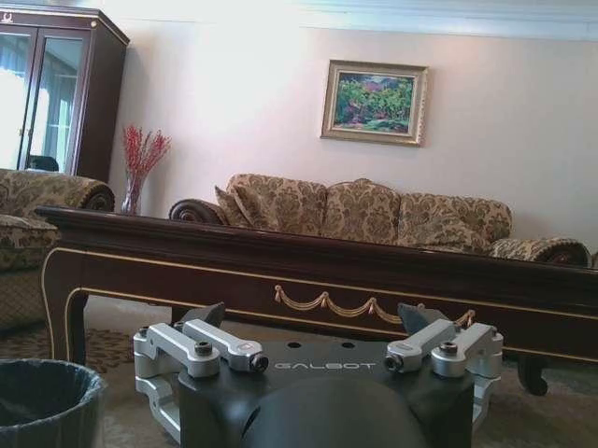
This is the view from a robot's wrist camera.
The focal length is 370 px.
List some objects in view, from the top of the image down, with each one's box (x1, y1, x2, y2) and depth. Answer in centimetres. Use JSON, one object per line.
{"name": "dark wooden cabinet", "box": [0, 3, 129, 181], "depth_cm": 284.2}
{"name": "framed landscape painting", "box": [321, 61, 428, 146], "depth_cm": 293.9}
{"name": "red dried flower", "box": [122, 125, 171, 176], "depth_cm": 300.0}
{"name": "floral patterned sofa", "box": [0, 169, 114, 331], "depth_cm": 128.6}
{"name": "glass vase", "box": [121, 173, 146, 216], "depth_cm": 290.7}
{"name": "floral patterned sofa", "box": [169, 174, 591, 267], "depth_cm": 261.1}
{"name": "patterned throw pillow", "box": [215, 187, 252, 228], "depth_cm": 225.3}
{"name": "patterned throw pillow", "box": [398, 211, 491, 254], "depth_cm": 235.7}
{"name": "brown patterned rug", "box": [0, 328, 598, 448], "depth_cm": 123.9}
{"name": "black trash can", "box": [0, 359, 105, 448], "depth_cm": 55.9}

